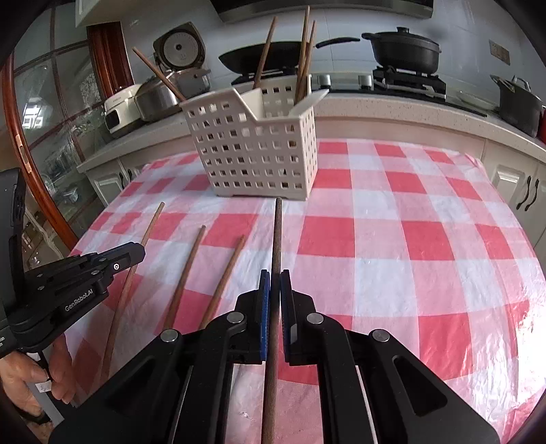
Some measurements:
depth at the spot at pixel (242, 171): 26.0 cm
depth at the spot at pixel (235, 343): 7.0 cm
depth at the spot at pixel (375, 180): 27.1 cm
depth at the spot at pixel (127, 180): 64.5 cm
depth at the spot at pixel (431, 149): 32.8 cm
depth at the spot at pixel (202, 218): 27.2 cm
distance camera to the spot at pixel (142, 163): 57.7 cm
